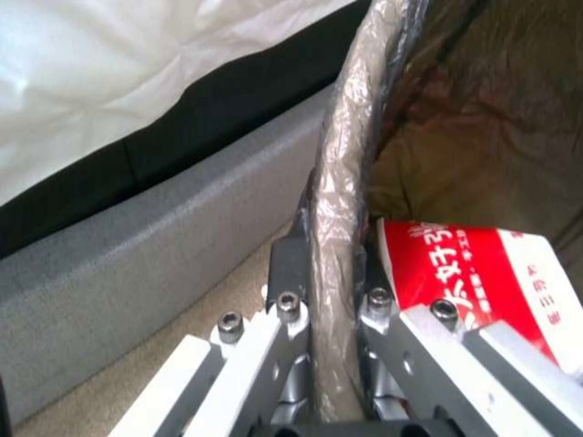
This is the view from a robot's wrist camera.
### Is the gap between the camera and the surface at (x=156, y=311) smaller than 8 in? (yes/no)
No.

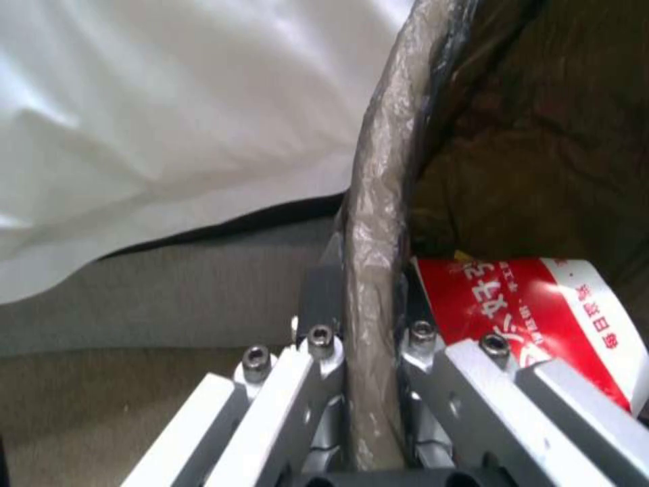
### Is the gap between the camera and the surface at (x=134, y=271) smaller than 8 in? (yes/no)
No.

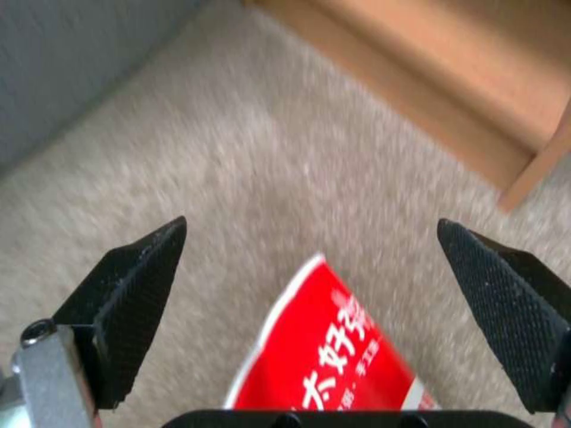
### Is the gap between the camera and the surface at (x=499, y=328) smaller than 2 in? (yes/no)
No.

